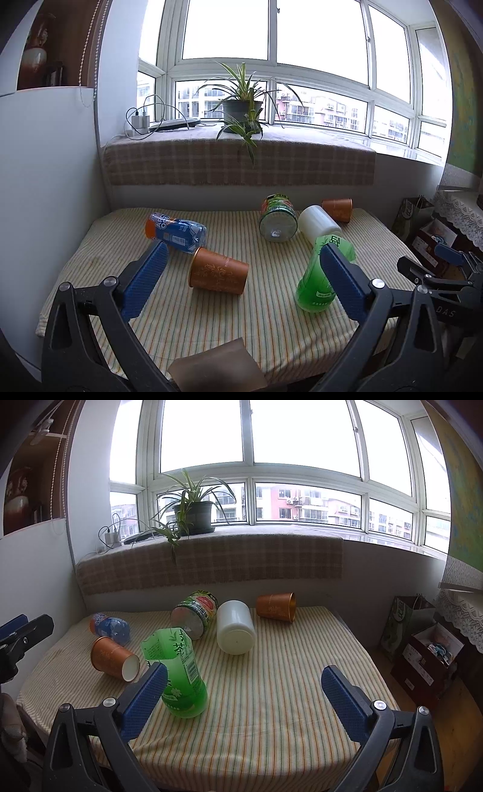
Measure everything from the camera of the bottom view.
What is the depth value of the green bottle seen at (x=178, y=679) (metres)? about 0.188 m
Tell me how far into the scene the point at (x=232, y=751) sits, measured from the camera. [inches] about 7.0 in
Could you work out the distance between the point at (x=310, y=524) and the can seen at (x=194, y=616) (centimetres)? about 116.0 cm
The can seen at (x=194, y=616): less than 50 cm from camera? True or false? true
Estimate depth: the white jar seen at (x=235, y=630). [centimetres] about 31.3 cm
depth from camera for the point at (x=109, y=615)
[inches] about 19.6 in
